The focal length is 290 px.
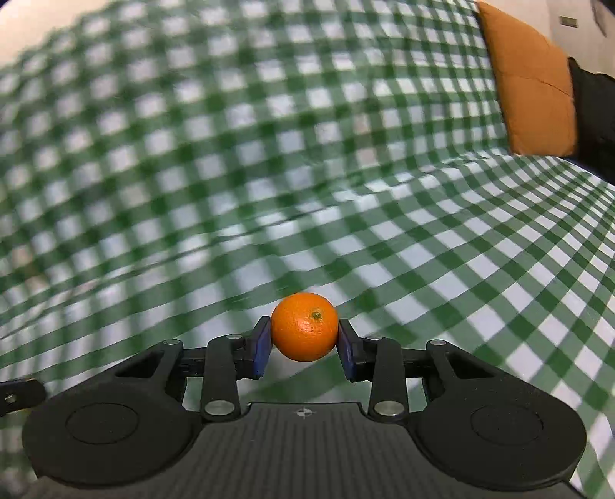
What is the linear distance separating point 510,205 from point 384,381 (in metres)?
0.447

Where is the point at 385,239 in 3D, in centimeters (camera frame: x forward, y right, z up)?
(34.4, 9.8, 2.1)

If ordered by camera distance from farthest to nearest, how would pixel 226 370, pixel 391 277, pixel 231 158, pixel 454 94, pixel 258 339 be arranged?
1. pixel 454 94
2. pixel 231 158
3. pixel 391 277
4. pixel 258 339
5. pixel 226 370

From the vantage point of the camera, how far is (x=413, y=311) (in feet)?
0.822

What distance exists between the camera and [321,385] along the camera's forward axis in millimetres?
205

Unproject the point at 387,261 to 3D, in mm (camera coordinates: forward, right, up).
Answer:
(313, 92, -5)

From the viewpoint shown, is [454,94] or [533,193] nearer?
[533,193]

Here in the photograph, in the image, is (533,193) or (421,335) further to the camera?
(533,193)

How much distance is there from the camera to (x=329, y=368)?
216 mm

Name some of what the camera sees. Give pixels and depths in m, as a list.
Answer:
- checked cloth (154, 154): 0.340 m

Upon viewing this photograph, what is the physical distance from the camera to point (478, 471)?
3.3cm

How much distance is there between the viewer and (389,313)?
252 millimetres

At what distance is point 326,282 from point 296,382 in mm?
115

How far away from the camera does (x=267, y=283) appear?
30.2 cm

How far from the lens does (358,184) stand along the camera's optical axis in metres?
0.448

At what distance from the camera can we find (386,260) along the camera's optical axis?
1.034 feet

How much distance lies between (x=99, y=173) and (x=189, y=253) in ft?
0.607

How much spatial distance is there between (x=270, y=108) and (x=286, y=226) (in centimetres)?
17.7
